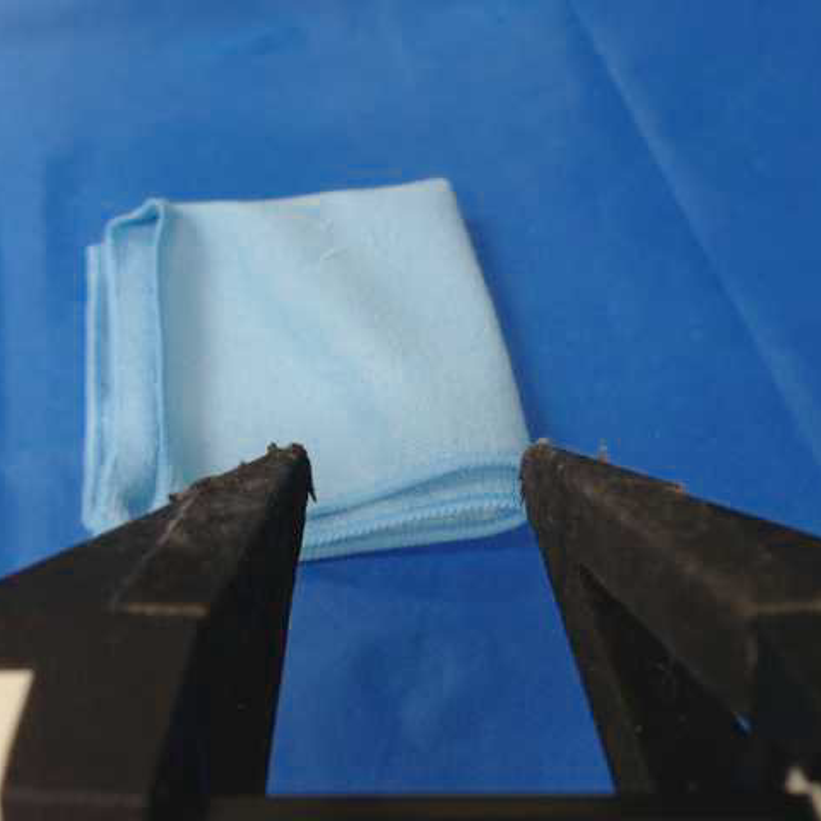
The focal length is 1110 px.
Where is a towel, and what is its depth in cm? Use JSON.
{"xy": [325, 324], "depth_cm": 39.4}
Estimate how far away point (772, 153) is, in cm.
46.9
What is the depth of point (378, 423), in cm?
36.7
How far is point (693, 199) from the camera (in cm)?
45.1
